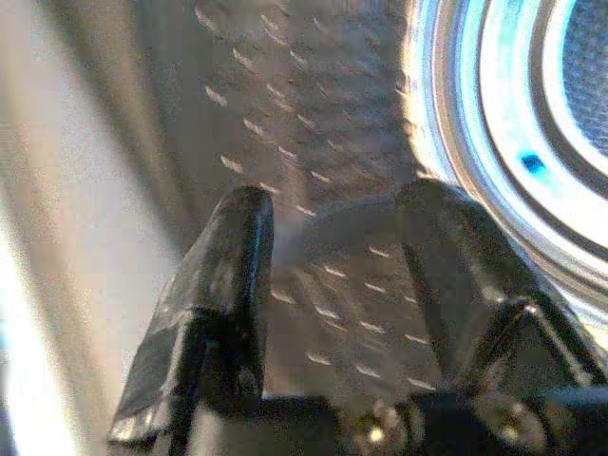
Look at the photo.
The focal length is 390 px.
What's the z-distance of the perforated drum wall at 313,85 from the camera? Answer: around 40.3 cm
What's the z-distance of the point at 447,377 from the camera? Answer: around 6.8 cm
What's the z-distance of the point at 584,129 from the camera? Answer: around 44.8 cm
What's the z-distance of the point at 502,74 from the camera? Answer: around 46.7 cm
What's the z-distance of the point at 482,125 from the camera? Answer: around 48.3 cm
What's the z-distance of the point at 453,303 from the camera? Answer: around 6.7 cm
